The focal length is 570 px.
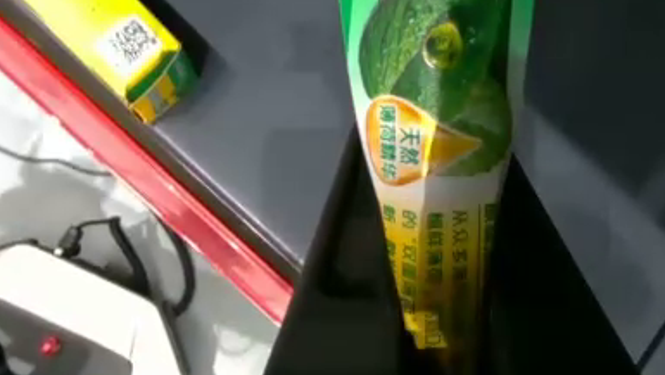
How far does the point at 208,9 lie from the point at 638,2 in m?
0.24

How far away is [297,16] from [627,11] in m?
0.18

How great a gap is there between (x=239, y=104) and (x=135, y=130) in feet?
0.17

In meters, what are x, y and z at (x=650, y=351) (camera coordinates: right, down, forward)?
(0.164, 0.085, 0.282)

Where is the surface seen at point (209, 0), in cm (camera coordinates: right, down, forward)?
(-6.2, -9.6, 28.5)

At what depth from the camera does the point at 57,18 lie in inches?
10.16

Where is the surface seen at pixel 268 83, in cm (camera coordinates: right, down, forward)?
(-3.1, -5.3, 28.3)

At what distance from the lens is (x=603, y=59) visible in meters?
0.29

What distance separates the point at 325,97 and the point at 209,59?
61 mm

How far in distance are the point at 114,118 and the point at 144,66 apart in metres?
0.04

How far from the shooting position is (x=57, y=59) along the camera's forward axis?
296mm

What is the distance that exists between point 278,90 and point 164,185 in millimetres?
73

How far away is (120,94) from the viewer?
0.26 metres

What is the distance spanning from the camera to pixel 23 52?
29.8 cm

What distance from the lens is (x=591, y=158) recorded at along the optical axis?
0.29 metres

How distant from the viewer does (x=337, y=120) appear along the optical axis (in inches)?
11.12

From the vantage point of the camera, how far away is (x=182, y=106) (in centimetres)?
28.0

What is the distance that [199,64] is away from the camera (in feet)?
0.93
